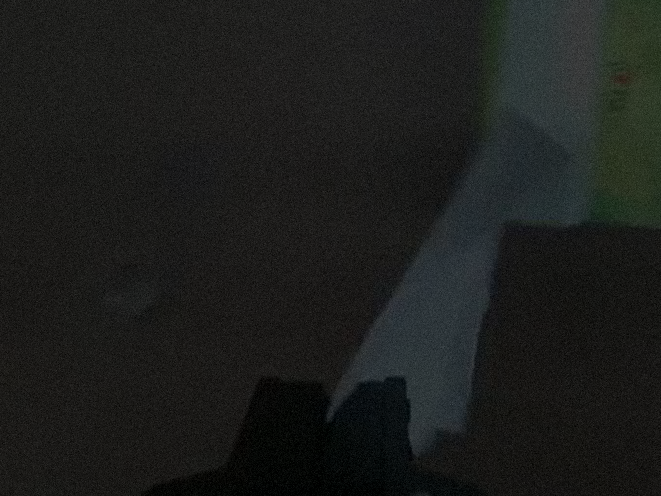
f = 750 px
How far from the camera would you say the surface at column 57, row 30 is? 0.460 metres
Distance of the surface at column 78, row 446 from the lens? 0.520 metres
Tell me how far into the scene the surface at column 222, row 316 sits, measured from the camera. 0.478 metres
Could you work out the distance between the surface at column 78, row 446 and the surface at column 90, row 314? 0.092 metres
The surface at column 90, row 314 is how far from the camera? 0.497 metres
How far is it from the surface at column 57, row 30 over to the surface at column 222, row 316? 0.202 metres
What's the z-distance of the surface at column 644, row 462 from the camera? 0.445 metres
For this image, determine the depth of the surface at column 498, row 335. 0.446 metres
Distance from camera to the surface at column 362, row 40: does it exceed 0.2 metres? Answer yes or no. Yes
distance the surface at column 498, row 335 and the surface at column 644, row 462 0.114 metres
